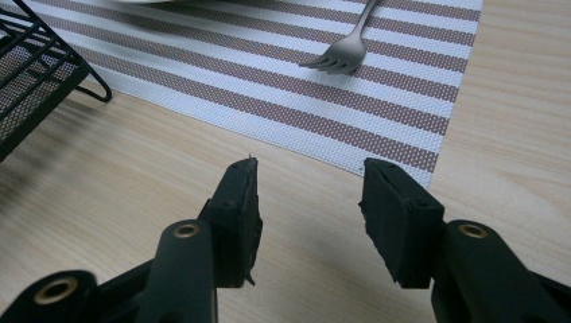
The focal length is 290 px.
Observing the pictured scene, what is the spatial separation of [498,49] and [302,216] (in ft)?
0.498

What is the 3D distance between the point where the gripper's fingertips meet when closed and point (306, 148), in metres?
0.046

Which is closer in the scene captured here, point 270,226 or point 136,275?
point 136,275

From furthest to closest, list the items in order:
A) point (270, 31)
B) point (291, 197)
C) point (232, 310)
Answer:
point (270, 31)
point (291, 197)
point (232, 310)

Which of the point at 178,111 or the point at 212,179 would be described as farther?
the point at 178,111

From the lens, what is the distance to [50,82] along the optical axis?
0.167m

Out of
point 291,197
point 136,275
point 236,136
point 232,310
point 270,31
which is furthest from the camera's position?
point 270,31

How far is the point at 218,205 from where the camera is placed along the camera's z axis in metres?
0.071

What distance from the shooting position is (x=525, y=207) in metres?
0.127

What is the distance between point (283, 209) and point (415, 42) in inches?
5.23

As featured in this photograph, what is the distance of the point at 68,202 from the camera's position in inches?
6.38

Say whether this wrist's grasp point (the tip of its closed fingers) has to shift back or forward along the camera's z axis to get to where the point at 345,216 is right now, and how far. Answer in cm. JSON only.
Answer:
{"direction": "forward", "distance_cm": 2.4}

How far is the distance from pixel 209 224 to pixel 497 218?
0.409 feet

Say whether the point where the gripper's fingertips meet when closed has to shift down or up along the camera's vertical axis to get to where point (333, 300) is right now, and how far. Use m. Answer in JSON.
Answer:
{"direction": "down", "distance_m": 0.051}

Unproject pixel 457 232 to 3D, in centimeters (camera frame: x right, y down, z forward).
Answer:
(3.9, 1.6, 6.7)

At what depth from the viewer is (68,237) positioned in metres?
0.152

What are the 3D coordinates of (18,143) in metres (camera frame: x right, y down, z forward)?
(-0.139, -0.009, 0.152)

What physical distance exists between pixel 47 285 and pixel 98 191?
0.124 metres

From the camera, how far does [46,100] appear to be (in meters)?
0.157

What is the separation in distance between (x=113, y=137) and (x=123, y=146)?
11 millimetres

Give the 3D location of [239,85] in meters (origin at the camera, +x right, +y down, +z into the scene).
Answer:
(-0.029, -0.048, 0.185)

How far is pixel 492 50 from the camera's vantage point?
170mm

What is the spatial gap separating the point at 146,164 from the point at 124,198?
0.022m

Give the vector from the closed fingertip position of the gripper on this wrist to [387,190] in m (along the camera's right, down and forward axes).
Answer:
(0.019, 0.002, -0.031)

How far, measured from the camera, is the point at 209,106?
0.180 metres

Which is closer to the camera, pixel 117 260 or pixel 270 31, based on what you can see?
pixel 117 260

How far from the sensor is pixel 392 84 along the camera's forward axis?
168 mm
